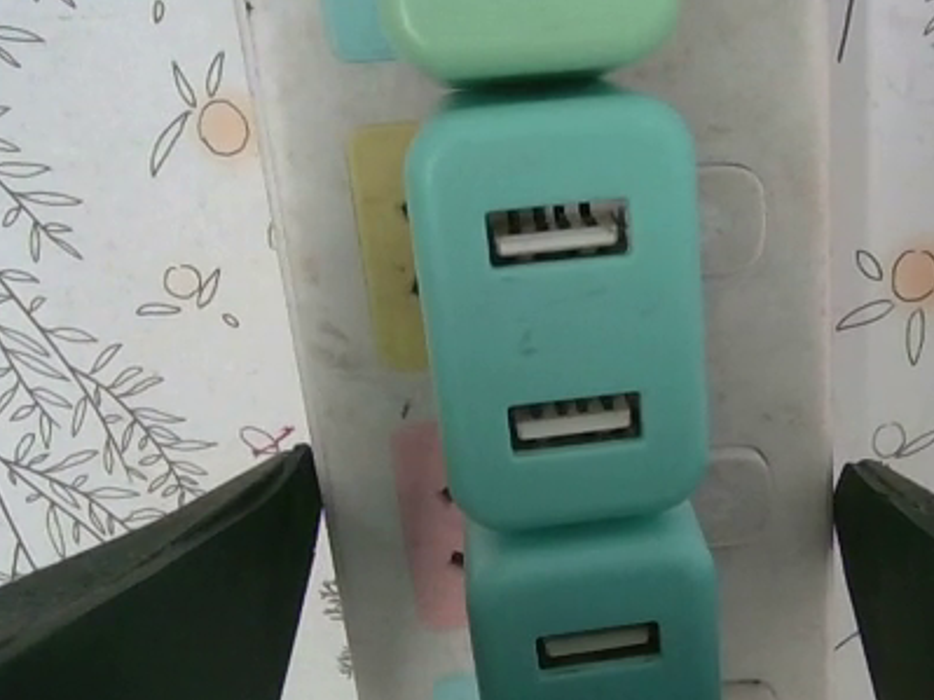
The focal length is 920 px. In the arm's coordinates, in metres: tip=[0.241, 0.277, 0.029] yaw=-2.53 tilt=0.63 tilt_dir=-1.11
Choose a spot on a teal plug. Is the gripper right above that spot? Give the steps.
Teal plug: pixel (591, 619)
Spot straight below the gripper: (576, 477)
Gap right in the image ≈ -0.003 m
Gap up in the image ≈ 0.007 m, after correcting for the viewing angle (in raw pixels, the point is below the landing spot)
Image right, in the arm's axes = (cos(yaw), sin(yaw)) = (cos(-2.53), sin(-2.53)) = (-0.819, -0.574)
Image up, in the arm's axes = (-sin(yaw), cos(yaw)) = (0.574, -0.819)
Move = gap right · image right + gap up · image up = -0.003 · (-0.819, -0.574) + 0.007 · (0.574, -0.819) = (0.006, -0.004) m
Goal = tip + move = (0.241, 0.277) + (0.006, -0.004) = (0.247, 0.273) m
Length of the move = √(0.006² + (-0.004)²) = 0.007 m
Lined up (within 0.02 m)? 0.007 < 0.02, so yes
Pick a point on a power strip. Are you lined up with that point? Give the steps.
Power strip: pixel (740, 69)
Spot straight below the gripper: (576, 477)
Gap right in the image ≈ 0.021 m
Gap up in the image ≈ 0.062 m
Image right, in the arm's axes = (cos(yaw), sin(yaw)) = (cos(-2.53), sin(-2.53)) = (-0.819, -0.574)
Image up, in the arm's axes = (-sin(yaw), cos(yaw)) = (0.574, -0.819)
Move = gap right · image right + gap up · image up = 0.021 · (-0.819, -0.574) + 0.062 · (0.574, -0.819) = (0.018, -0.063) m
Goal = tip + move = (0.241, 0.277) + (0.018, -0.063) = (0.259, 0.214) m
Length of the move = √(0.018² + (-0.063)²) = 0.066 m
Lined up (within 0.02 m)? 0.066 ≥ 0.02, so no
